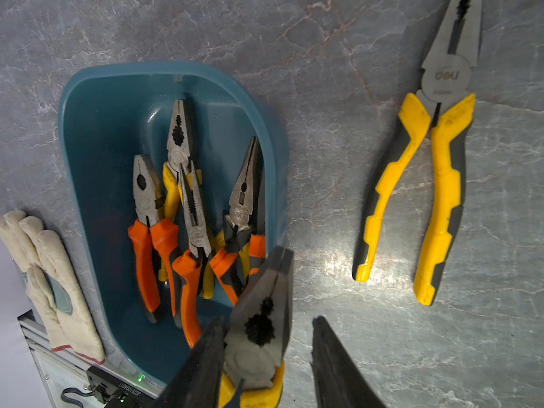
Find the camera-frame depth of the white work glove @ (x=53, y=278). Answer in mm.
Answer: Depth: 355 millimeters.
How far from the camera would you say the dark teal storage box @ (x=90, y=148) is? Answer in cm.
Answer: I'd say 17.6 centimeters.
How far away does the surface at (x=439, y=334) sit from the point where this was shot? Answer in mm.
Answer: Roughly 182 millimeters.
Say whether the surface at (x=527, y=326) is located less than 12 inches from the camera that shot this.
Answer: yes
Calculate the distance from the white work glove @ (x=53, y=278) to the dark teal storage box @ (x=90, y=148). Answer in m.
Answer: About 0.303 meters.
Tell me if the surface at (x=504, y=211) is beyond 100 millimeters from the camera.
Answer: yes
